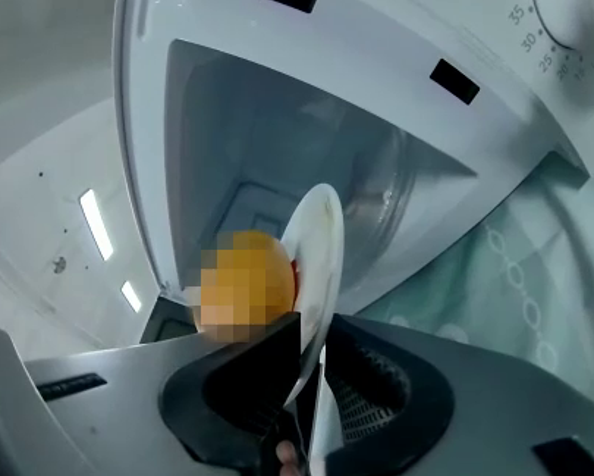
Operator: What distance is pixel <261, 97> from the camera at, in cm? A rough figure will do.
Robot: 31
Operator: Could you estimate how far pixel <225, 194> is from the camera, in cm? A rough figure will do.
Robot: 37
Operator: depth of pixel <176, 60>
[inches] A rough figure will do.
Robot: 3
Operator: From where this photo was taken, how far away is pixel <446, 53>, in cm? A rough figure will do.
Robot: 6
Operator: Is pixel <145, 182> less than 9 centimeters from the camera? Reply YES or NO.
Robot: NO
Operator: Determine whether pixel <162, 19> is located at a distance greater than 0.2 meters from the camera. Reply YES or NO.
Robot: NO
